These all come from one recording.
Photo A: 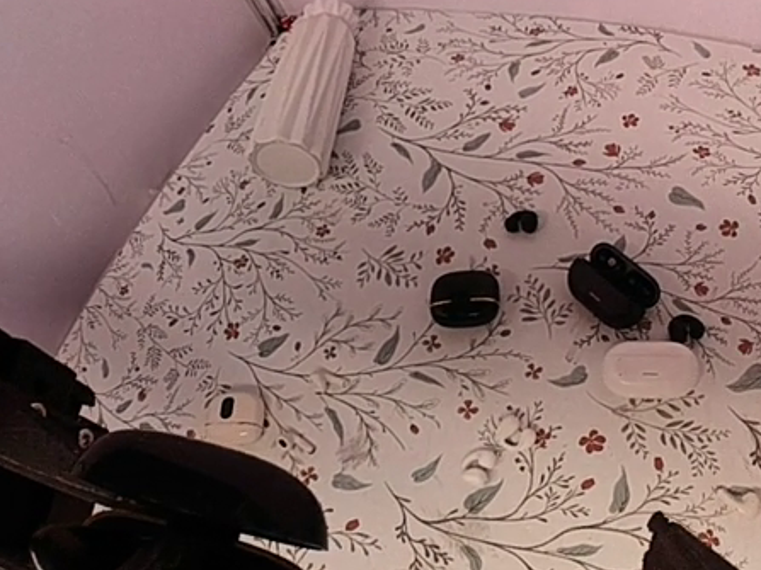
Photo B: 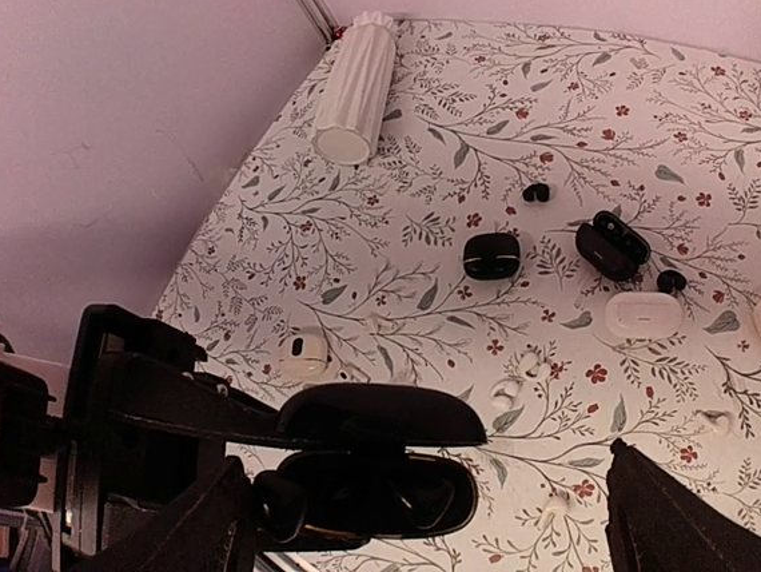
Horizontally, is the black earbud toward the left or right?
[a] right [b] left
a
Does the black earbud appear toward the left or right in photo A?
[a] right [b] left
a
